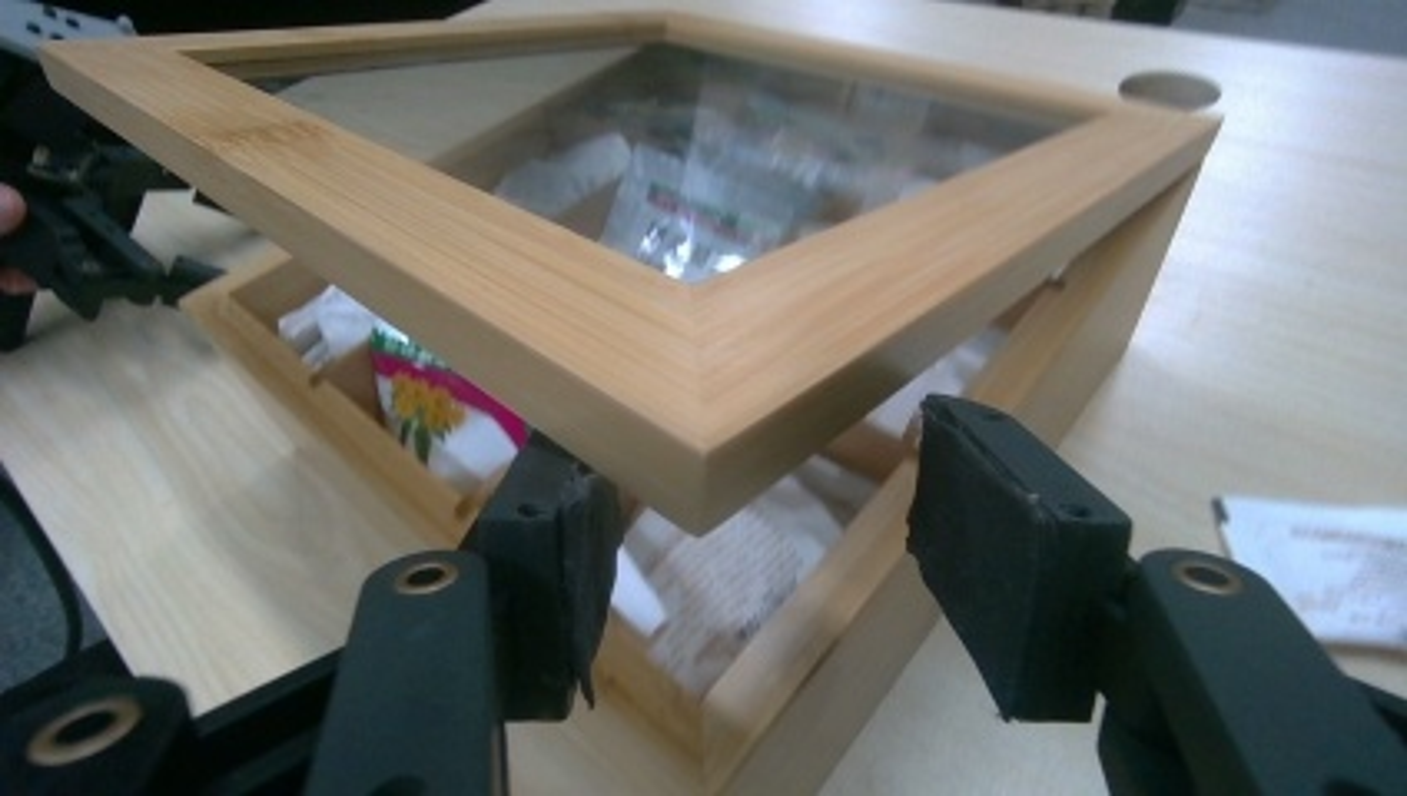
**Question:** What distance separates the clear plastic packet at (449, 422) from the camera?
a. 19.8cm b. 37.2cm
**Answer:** a

